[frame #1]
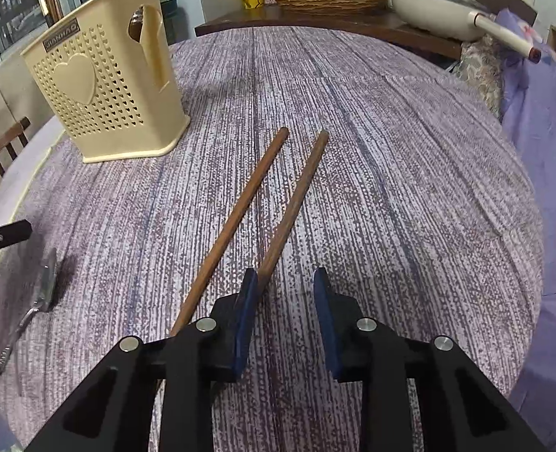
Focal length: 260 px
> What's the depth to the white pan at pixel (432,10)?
13.7 inches
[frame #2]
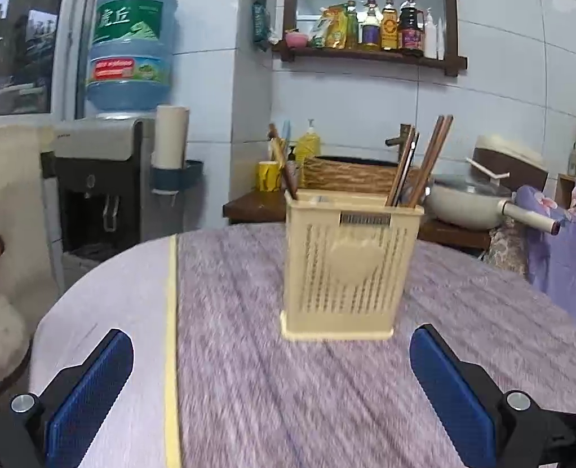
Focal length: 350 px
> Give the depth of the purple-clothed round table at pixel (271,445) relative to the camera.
9.0 inches
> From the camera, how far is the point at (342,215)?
13.1 inches
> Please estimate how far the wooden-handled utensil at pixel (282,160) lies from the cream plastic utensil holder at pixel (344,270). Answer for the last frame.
5.3 inches
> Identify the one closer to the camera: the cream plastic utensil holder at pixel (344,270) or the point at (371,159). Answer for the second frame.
the cream plastic utensil holder at pixel (344,270)
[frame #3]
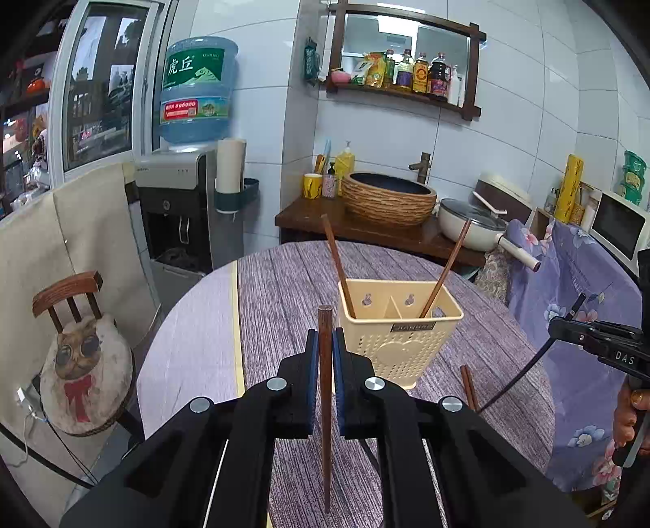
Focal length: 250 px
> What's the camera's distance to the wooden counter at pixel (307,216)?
35.6 inches
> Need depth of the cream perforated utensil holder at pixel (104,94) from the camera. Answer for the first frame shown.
6.3 inches
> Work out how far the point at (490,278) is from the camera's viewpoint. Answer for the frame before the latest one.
22.5 inches
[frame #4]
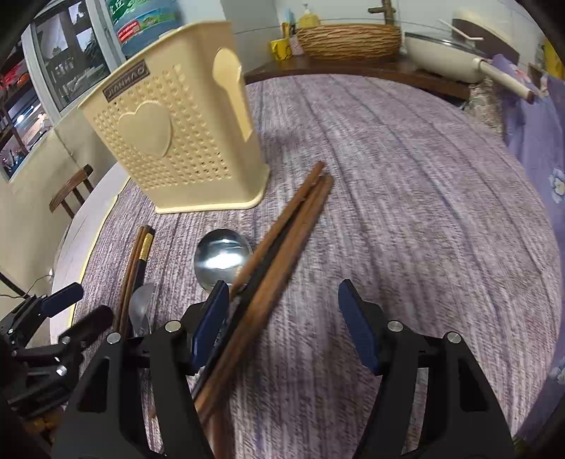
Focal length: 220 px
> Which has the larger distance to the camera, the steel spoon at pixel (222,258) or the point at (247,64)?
the point at (247,64)
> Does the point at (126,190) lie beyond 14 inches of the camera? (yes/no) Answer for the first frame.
no
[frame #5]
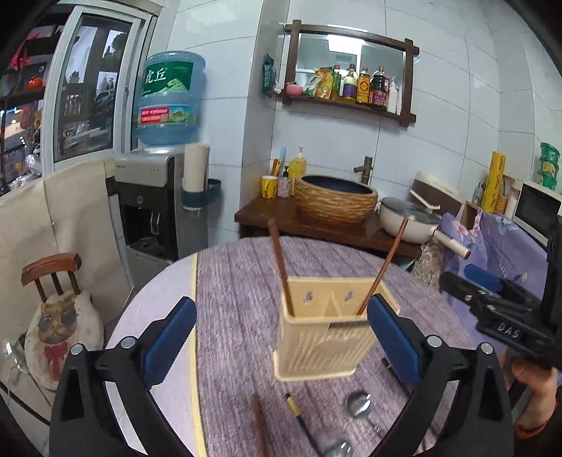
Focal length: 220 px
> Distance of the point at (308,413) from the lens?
8.9 inches
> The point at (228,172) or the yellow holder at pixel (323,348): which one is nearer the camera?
the yellow holder at pixel (323,348)
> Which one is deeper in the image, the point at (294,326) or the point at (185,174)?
the point at (185,174)
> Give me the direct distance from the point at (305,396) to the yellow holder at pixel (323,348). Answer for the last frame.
4.0 inches
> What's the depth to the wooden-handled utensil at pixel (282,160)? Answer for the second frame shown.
14.6 inches
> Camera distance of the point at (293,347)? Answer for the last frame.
9.0 inches
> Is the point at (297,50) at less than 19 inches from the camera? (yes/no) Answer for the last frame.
no
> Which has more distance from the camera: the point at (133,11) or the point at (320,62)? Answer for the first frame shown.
the point at (320,62)
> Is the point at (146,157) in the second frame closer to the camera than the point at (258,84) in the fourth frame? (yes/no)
no
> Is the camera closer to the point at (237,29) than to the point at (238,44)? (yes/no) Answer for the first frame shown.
no
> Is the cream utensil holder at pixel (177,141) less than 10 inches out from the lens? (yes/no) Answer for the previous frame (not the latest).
yes
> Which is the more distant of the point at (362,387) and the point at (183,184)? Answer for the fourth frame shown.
the point at (183,184)
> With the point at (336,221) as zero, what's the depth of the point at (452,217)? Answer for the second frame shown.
22.3 inches
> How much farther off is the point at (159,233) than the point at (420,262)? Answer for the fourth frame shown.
2.9 inches
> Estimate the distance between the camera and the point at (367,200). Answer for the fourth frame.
6.7 inches
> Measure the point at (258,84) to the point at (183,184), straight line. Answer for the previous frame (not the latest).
17.8 inches
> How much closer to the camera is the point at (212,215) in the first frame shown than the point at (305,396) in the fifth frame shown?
3.3 inches
